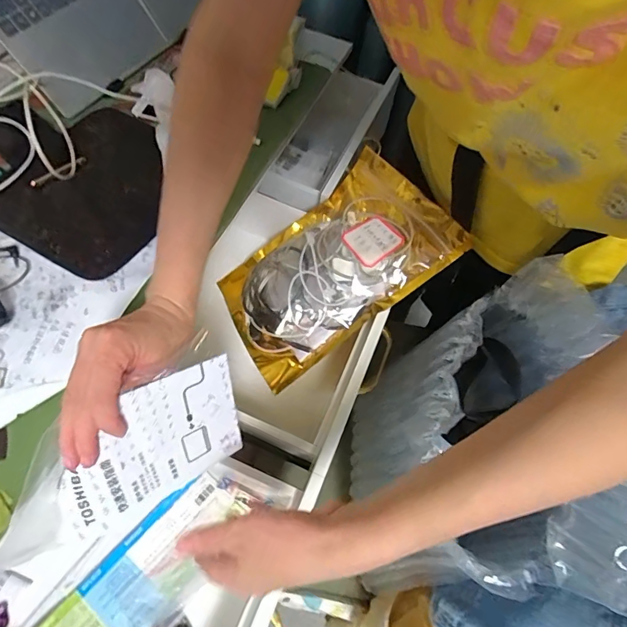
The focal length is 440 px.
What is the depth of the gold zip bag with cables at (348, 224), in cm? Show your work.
Opposite edges: (259, 373), (439, 206)
Real span ≈ 30.9 cm
Apparent span = sqrt((439 - 259)^2 + (373 - 206)^2) = 246 px
Distance = focal length * real span / apparent span = 440 * 30.9 / 246 = 55.3 cm
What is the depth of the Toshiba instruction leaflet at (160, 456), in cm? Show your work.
Opposite edges: (61, 511), (231, 384)
Real span ≈ 16.6 cm
Apparent span = sqrt((231 - 61)^2 + (511 - 384)^2) = 212 px
Distance = focal length * real span / apparent span = 440 * 16.6 / 212 = 34.5 cm
